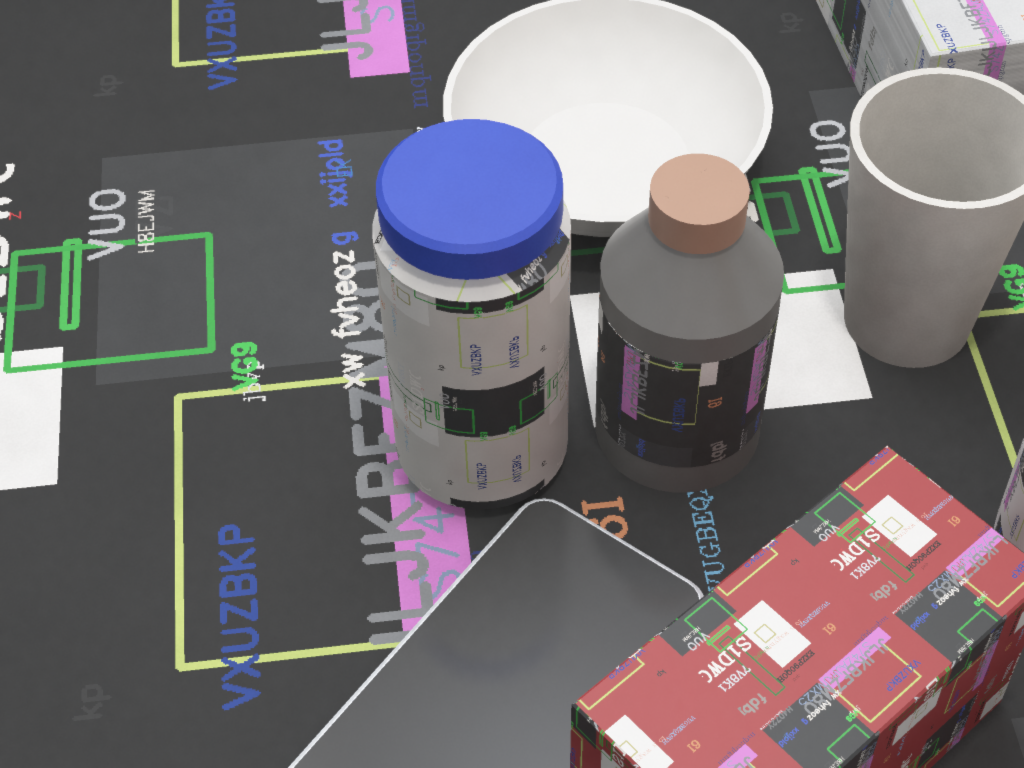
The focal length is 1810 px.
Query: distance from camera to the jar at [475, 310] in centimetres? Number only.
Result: 53
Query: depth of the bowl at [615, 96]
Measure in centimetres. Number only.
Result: 74
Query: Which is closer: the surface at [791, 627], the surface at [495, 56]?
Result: surface at [791, 627]
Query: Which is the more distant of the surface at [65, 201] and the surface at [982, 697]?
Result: surface at [65, 201]
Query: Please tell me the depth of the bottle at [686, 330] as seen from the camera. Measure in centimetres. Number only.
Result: 56
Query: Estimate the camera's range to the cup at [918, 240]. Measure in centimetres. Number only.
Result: 59
